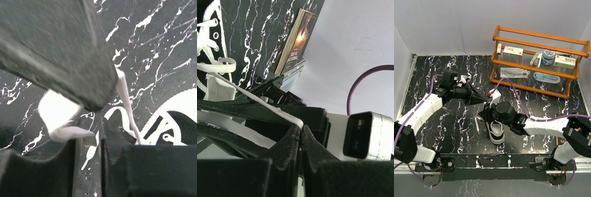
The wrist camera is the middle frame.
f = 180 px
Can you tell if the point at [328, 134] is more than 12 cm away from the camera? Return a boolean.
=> true
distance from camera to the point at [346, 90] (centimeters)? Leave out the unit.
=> 77.2
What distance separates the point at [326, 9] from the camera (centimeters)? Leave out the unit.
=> 66.0
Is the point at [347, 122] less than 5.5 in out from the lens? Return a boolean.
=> false
